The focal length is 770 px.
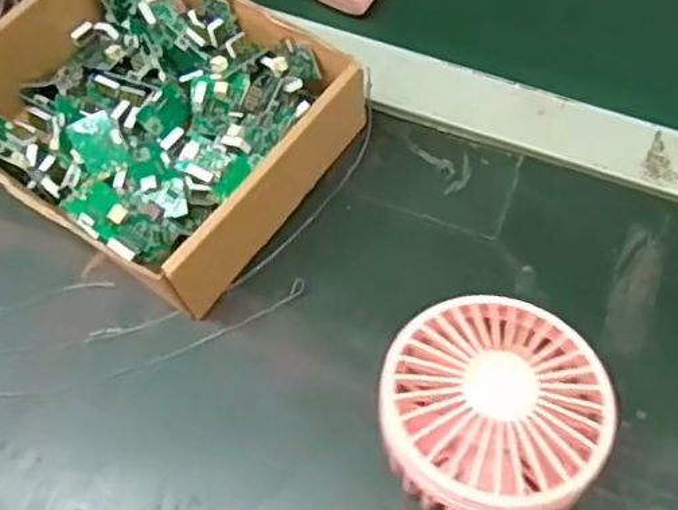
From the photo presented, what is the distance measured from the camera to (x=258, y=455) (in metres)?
0.348

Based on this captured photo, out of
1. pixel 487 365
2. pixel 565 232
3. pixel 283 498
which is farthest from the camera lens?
pixel 565 232

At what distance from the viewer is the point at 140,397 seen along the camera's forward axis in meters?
0.360

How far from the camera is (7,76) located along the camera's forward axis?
0.400m

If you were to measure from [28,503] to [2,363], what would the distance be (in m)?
0.064

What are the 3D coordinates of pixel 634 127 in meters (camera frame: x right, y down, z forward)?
(0.159, -0.068, 0.394)

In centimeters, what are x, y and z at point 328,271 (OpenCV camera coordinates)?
(-0.4, 0.7, 37.8)

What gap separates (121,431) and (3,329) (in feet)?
0.255

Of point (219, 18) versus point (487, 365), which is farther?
point (219, 18)

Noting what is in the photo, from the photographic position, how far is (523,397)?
0.296m

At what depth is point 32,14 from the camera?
39.5 cm

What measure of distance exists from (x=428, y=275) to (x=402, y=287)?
0.55 inches

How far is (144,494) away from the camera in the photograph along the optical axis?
34.2 cm

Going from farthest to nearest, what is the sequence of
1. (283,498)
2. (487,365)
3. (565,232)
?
(565,232)
(283,498)
(487,365)

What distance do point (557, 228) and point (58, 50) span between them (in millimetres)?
277

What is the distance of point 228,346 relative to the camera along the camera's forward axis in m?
0.366

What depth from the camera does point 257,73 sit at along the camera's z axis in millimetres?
403

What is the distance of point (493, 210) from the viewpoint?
384 millimetres

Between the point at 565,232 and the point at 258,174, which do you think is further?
the point at 565,232

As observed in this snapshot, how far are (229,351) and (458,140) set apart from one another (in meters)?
0.158

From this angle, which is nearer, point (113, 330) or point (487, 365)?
point (487, 365)

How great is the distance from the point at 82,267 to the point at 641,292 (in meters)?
0.268

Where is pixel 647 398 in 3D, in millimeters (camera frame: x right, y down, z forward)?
(139, 65, 343)
